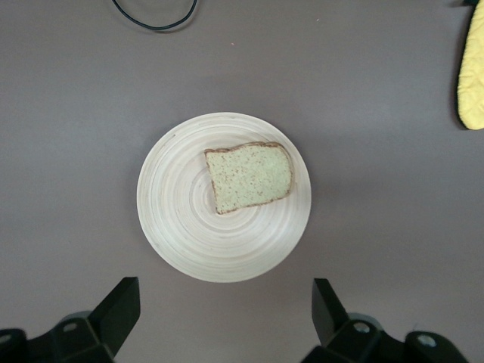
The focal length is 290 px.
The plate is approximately 30.5 cm in width.
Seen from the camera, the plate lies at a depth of 54.9 cm.
